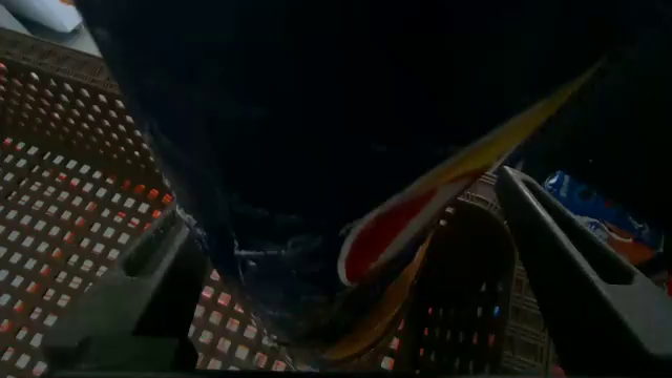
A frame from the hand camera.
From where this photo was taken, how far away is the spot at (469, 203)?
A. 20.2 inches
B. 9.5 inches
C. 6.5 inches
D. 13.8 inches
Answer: C. 6.5 inches
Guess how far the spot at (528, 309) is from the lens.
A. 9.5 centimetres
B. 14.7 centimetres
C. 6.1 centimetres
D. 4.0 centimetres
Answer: B. 14.7 centimetres
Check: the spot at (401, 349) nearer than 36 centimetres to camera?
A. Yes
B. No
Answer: A. Yes
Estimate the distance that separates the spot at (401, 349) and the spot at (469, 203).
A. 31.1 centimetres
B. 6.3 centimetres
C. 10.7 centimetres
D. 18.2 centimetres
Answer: C. 10.7 centimetres
